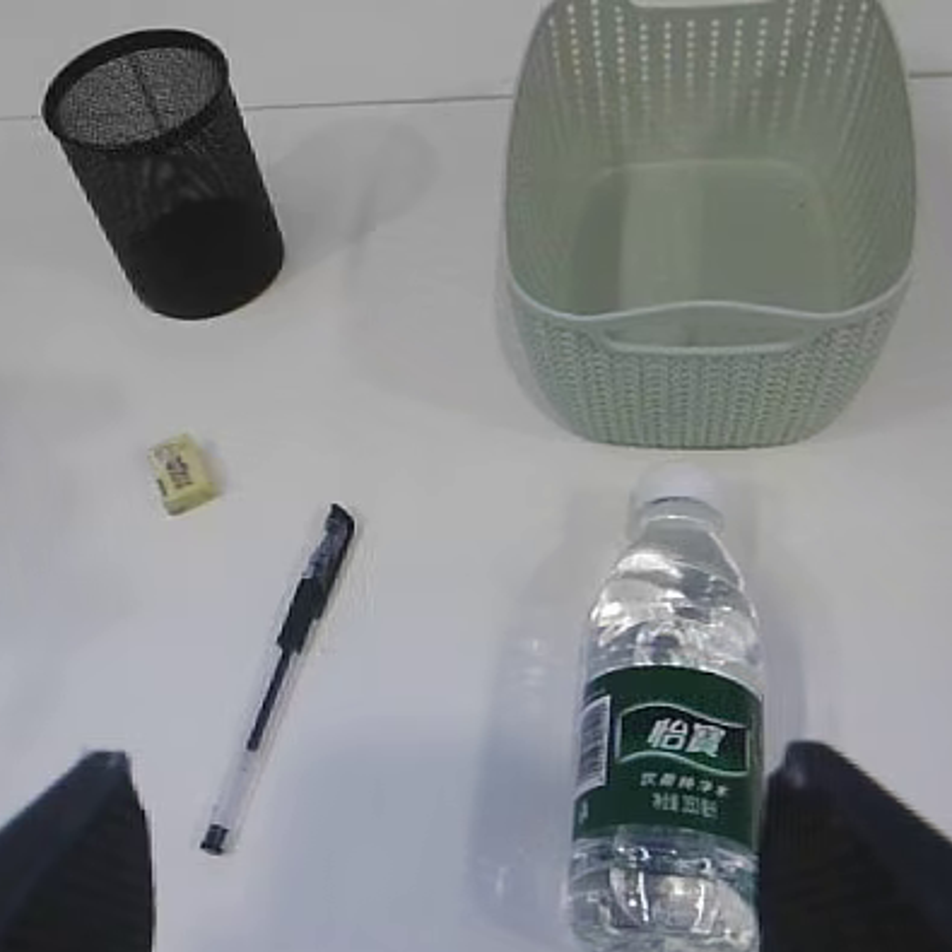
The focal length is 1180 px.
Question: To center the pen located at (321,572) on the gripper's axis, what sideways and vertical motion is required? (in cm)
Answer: 4.5 centimeters left; 13.7 centimeters down

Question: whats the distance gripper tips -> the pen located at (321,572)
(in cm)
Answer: About 35.9 centimeters

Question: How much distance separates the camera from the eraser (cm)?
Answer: About 50.9 centimeters

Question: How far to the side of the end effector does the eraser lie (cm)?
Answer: 10.7 centimeters left

